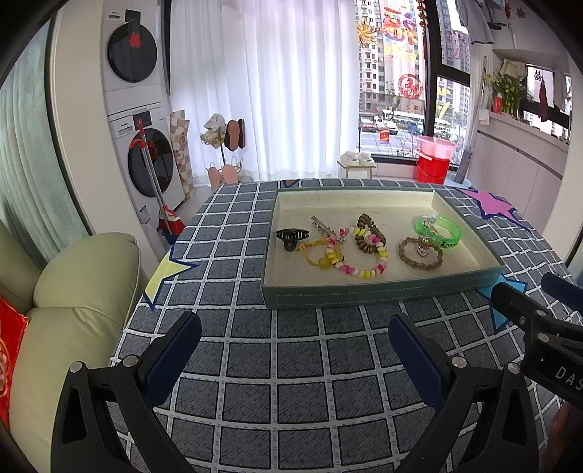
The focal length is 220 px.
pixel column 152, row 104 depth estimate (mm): 1103
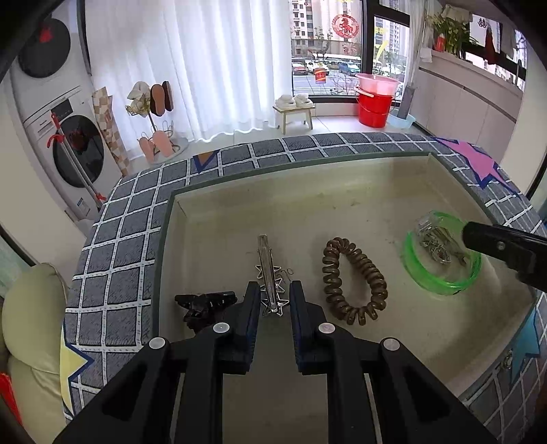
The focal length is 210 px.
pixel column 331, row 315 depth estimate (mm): 122
